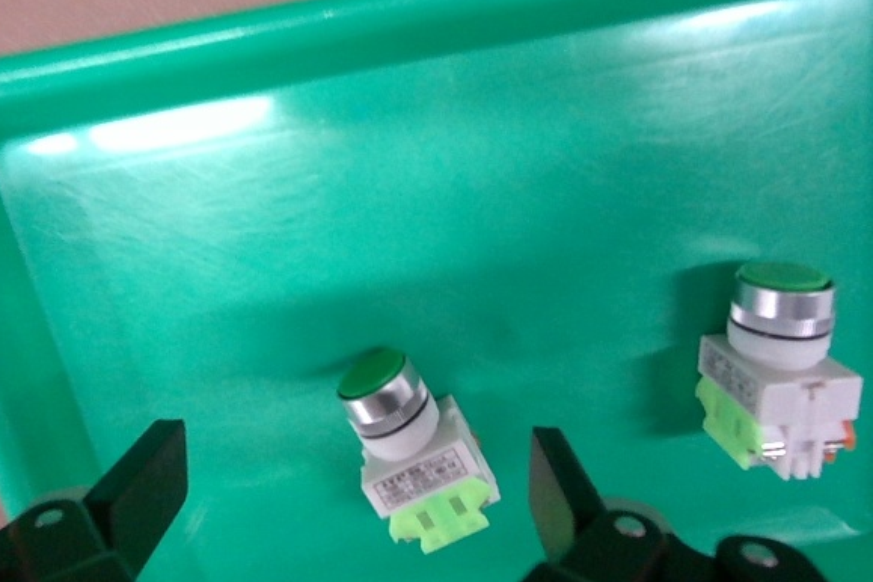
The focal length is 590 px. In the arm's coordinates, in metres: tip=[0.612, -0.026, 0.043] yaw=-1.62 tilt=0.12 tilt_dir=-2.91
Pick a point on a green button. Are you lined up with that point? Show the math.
Green button: at (413, 451)
Spot straight below the gripper: (360, 421)
Offset right in the picture ≈ 0.017 m
Offset up in the picture ≈ -0.011 m
Picture right, in the arm's axes = (cos(yaw), sin(yaw)) = (cos(-1.62), sin(-1.62)) = (-0.049, -0.999)
Picture up, in the arm's axes = (-sin(yaw), cos(yaw)) = (0.999, -0.049)
Move = offset right × picture right + offset up × picture up = 0.017 × (-0.049, -0.999) + (-0.011) × (0.999, -0.049) = (-0.012, -0.016) m
Goal = tip + move = (0.612, -0.026) + (-0.012, -0.016) = (0.600, -0.042) m
Length of the move = √((-0.012)² + (-0.016)²) = 0.02000 m
Lined up (within 0.02 m)? 0.02000 ≥ 0.02, so no
